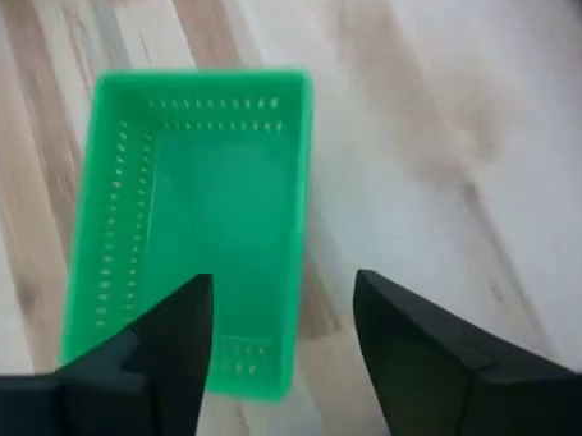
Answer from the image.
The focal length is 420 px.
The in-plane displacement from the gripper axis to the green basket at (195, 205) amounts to 2 in to the left and 1 in down.
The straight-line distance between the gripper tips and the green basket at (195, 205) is 6 in.
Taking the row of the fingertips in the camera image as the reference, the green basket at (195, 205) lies above it.
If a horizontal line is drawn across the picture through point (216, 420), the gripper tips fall above it.
